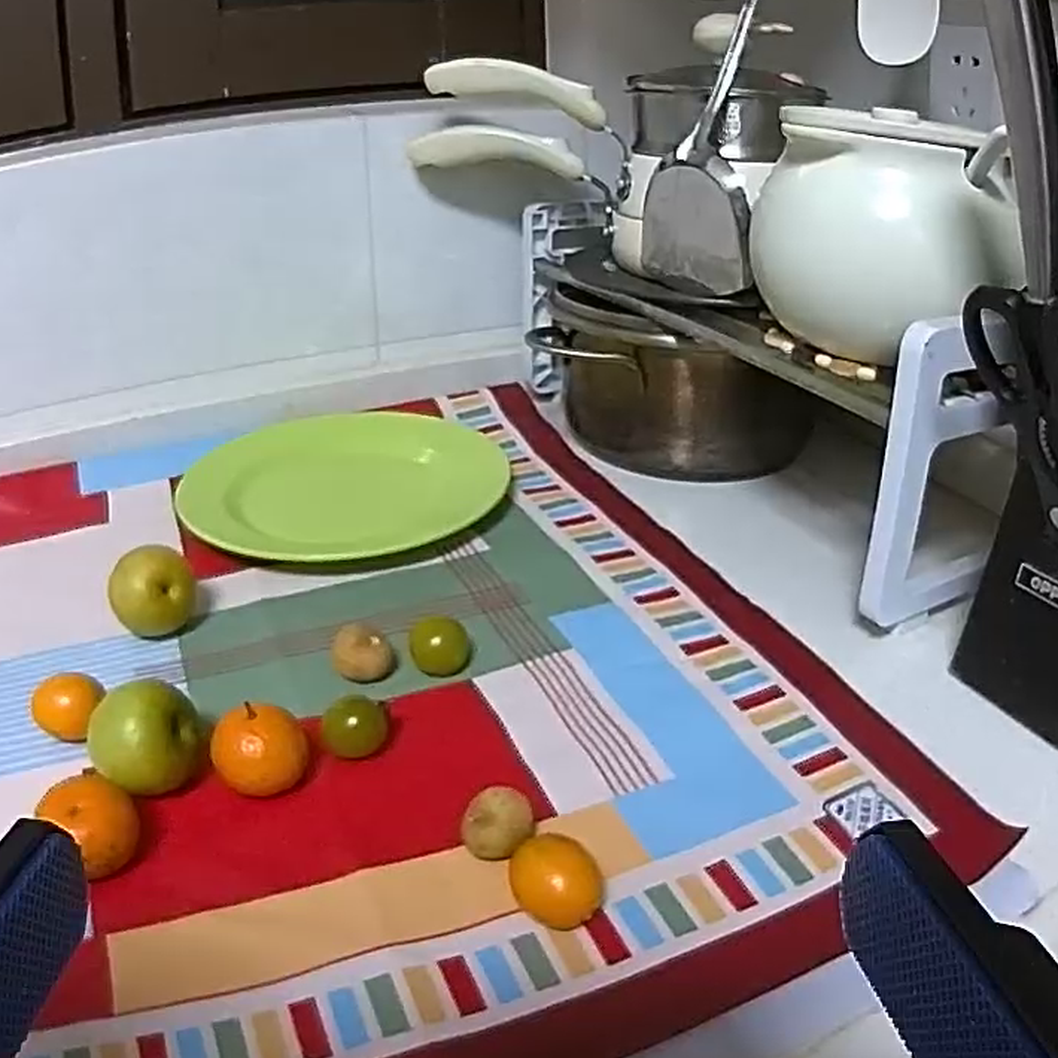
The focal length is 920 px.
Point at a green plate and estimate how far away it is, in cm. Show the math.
Position in the image: (331, 485)
Edge pixels: (176, 498), (509, 477)
Size in pixels = √((509 − 176)² + (498 − 477)²) = 334 px
Real size ≈ 22.0 cm
Distance from the camera = focal length × real size / size in pixels = 920 × 22.0 / 334 = 60.6 cm
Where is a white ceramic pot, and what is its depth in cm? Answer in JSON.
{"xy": [885, 215], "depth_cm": 38.7}
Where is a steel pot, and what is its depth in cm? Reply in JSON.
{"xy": [654, 404], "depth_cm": 60.6}
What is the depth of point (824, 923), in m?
0.299
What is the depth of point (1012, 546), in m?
0.379
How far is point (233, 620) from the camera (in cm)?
49.0
